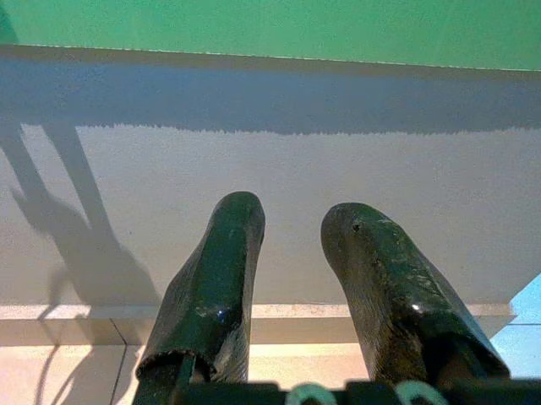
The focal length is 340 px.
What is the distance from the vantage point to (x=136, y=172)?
0.32 meters

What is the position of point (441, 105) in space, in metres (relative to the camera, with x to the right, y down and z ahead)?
(0.139, -0.077, 0.277)

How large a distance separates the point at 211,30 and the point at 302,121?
0.334 ft

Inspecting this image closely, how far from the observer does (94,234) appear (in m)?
0.38

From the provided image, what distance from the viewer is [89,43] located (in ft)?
0.73

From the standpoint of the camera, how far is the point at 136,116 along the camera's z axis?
0.909ft

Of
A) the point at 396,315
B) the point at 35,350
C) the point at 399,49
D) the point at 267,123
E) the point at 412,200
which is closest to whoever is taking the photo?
the point at 396,315

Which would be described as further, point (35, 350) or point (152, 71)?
point (35, 350)

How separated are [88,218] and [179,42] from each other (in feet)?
0.75

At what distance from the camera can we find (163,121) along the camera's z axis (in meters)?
0.28

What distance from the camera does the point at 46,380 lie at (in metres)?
0.52

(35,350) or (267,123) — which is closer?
(267,123)

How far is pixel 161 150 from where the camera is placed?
0.991ft

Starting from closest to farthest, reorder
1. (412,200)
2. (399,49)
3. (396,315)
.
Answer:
1. (396,315)
2. (399,49)
3. (412,200)

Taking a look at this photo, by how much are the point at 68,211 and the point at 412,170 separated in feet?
1.15

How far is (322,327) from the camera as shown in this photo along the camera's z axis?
0.53m

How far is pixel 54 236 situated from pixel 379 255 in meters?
0.41

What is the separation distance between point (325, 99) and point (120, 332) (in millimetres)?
479

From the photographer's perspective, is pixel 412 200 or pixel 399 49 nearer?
pixel 399 49

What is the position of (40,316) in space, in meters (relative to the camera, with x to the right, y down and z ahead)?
(-0.333, 0.170, 0.495)

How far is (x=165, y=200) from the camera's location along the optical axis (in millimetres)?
347

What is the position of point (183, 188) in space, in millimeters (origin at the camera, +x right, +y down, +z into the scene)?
(-85, -10, 335)
